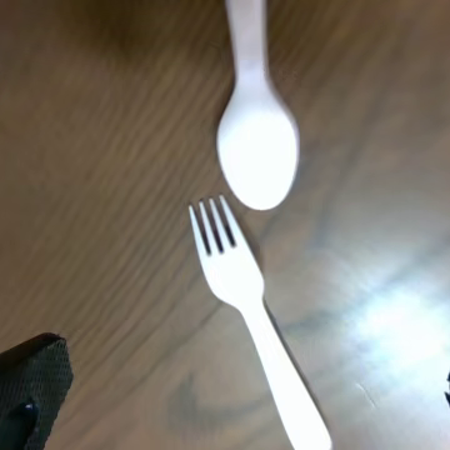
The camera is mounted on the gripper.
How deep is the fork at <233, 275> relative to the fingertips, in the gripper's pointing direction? 9 centimetres
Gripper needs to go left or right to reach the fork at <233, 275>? Left
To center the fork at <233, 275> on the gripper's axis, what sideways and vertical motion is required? 1 centimetre to the left and 3 centimetres down
